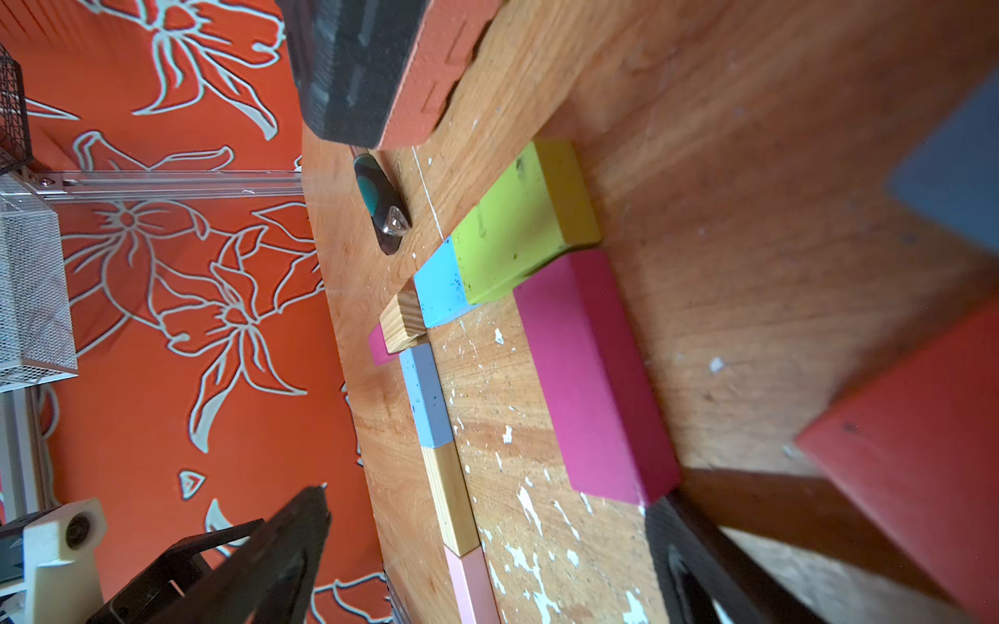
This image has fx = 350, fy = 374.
What is the separation between the fingertips and the red block seen at (903, 443)?
(A) 49mm (B) 30mm (C) 80mm (D) 132mm
(C)
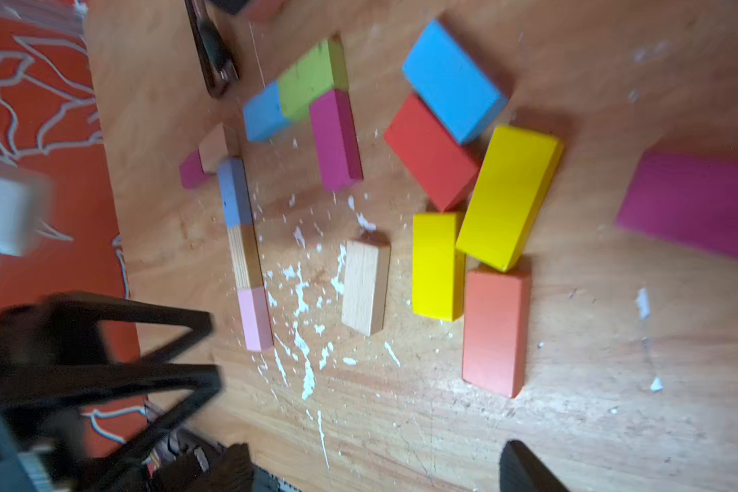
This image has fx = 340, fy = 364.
What is the separation between the fingertips and the green block seen at (315, 76)?
(A) 1268mm (B) 411mm (C) 721mm (D) 234mm
(D)
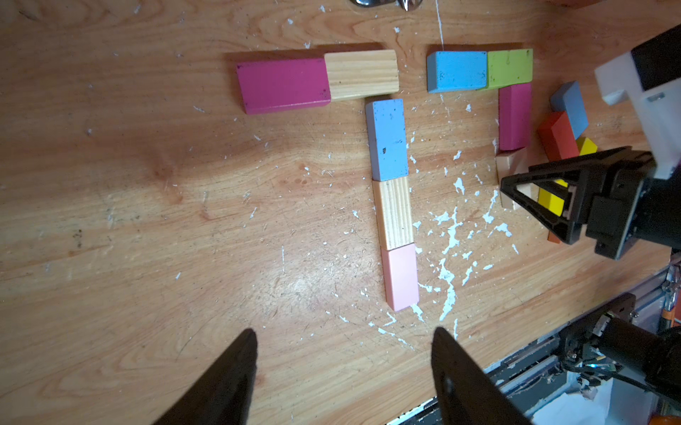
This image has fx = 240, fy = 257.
What is the separation between the fingertips and the dusty blue block seen at (386, 130)?
(A) 303mm (B) 151mm
(B)
